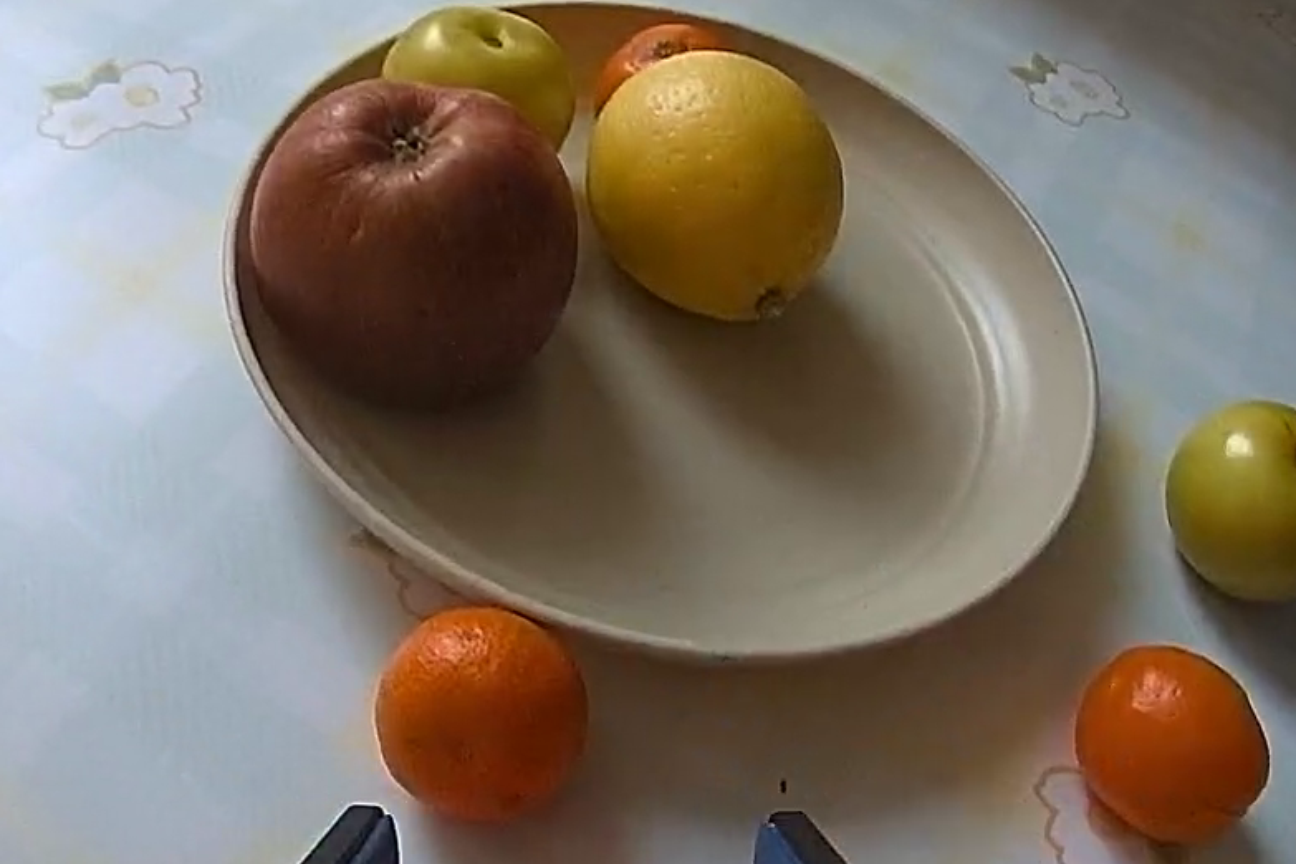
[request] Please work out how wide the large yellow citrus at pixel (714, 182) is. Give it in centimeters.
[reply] 6 centimeters
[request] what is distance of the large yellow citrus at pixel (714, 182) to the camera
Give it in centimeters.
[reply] 24 centimeters
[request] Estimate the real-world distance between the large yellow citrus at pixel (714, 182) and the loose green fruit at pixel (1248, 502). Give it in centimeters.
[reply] 14 centimeters
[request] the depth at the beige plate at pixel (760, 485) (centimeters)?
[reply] 26 centimeters
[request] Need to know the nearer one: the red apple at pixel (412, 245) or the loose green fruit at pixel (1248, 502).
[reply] the red apple
